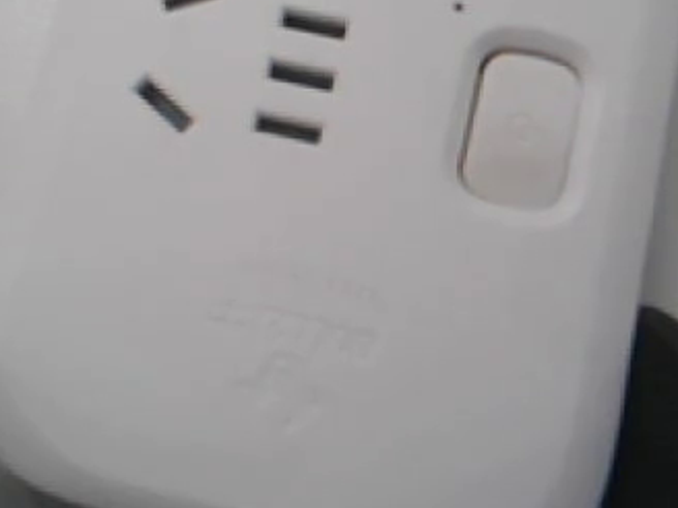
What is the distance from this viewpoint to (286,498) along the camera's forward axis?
10.6 cm

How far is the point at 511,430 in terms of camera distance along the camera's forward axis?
10.7cm

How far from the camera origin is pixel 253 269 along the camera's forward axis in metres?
0.108

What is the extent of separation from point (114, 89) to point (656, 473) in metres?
0.070

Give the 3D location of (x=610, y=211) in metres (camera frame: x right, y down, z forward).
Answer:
(0.030, -0.005, 0.114)

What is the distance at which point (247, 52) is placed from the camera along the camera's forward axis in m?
0.111

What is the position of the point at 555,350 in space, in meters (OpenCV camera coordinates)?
(0.022, 0.010, 0.109)

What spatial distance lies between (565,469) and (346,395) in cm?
2.3

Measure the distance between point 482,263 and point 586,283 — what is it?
0.037ft

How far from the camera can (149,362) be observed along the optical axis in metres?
0.106

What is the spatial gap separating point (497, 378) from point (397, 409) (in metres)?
0.011

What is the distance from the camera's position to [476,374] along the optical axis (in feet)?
0.354

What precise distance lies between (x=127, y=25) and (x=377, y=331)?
44 millimetres

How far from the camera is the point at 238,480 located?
0.106 m

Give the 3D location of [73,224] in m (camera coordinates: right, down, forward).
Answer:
(-0.028, -0.003, 0.107)

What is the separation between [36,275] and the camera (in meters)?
0.107

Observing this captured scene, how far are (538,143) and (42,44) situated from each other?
72mm

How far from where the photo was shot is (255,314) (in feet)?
0.352
